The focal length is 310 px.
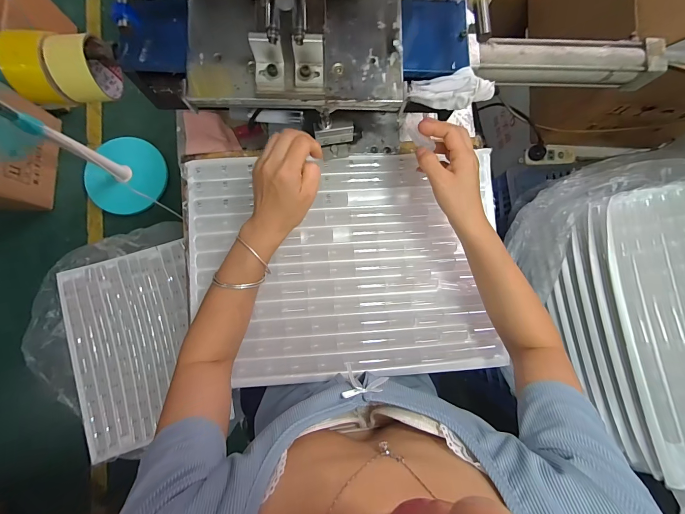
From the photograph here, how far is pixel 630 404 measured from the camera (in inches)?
20.26

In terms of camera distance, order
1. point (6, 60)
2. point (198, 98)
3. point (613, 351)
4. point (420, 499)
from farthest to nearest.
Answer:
1. point (613, 351)
2. point (6, 60)
3. point (198, 98)
4. point (420, 499)

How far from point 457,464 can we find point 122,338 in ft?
2.729

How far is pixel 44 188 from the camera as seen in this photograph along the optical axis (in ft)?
3.423

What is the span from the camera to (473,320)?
462mm

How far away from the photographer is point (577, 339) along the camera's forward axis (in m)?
0.597

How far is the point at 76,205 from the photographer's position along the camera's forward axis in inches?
43.67

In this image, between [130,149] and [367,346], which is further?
[130,149]

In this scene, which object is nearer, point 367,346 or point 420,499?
point 420,499

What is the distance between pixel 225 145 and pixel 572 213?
0.624 meters

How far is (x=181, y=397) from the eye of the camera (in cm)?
31.4

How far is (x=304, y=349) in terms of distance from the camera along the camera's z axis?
44.4 centimetres

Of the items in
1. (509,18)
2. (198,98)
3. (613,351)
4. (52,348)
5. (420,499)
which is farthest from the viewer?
(509,18)

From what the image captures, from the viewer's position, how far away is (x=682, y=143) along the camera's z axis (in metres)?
0.775

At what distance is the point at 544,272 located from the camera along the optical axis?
635 millimetres

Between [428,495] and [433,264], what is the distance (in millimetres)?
311

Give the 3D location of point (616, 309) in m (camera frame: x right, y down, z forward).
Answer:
(0.447, 0.086, 0.504)

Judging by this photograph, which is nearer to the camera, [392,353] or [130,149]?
[392,353]

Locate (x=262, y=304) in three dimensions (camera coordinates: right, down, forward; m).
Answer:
(-0.115, 0.067, 0.441)

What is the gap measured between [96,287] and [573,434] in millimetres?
947

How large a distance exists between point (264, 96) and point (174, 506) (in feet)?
1.247

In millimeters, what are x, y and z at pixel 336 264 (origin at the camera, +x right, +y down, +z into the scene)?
(-8, 11, 456)

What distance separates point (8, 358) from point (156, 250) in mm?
828
